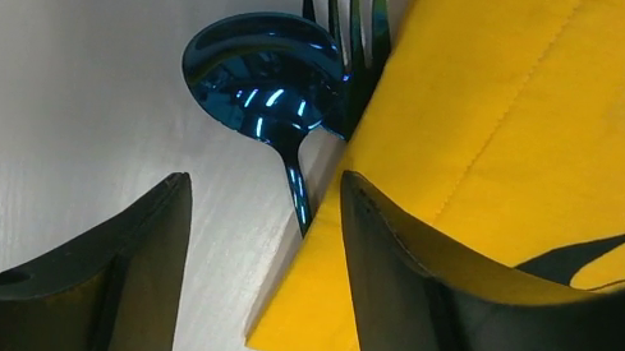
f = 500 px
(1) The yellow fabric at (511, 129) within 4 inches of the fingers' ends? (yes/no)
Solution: Yes.
